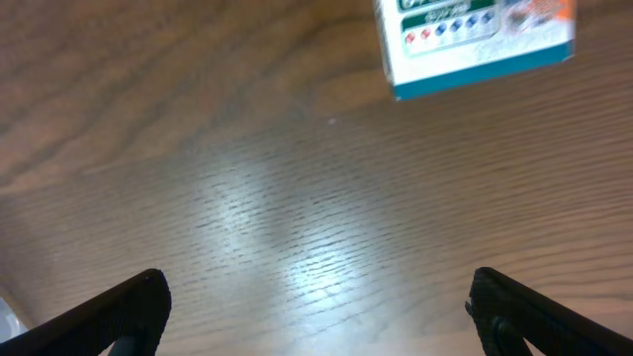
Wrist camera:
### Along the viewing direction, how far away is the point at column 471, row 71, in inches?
5.6 inches

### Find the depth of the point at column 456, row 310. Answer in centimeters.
22.4 centimeters

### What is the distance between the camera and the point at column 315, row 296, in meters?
0.228 meters

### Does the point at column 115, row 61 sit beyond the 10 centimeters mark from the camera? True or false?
true

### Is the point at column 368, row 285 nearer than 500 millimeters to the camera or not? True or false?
true

